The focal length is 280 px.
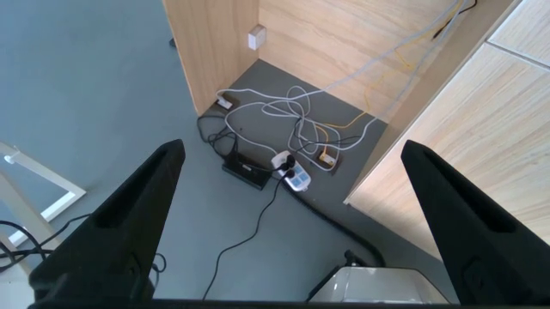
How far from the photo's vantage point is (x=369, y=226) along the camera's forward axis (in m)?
1.025

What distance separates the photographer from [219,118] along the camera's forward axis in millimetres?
1175

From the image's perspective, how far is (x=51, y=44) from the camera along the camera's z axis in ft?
4.280

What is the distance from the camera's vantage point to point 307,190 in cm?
107.0

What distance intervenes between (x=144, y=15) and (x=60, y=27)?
1.253 ft

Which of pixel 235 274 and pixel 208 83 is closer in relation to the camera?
pixel 235 274

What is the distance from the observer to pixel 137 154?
1.085 meters

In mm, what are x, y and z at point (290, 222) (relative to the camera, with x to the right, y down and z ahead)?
(50, 226, 1017)

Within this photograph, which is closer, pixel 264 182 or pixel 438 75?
pixel 438 75

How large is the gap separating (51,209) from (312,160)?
35.73 inches

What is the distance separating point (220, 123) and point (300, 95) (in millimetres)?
362

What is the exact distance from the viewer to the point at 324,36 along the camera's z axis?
1.071 meters

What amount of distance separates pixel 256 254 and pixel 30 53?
51.92 inches

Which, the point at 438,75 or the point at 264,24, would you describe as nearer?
the point at 438,75

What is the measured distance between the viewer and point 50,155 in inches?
41.42

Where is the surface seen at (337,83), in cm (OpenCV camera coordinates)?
(25.4, -31.1, 119.5)

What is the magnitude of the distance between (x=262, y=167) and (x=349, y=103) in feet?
1.573

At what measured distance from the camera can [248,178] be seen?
1051mm

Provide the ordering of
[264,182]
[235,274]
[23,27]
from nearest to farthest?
[235,274] < [264,182] < [23,27]

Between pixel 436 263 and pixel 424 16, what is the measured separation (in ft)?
2.617

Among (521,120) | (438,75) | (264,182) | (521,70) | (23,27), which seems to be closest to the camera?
(521,70)

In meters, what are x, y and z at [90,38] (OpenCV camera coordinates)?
(-0.862, -0.561, 1.337)

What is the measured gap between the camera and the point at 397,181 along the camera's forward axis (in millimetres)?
785
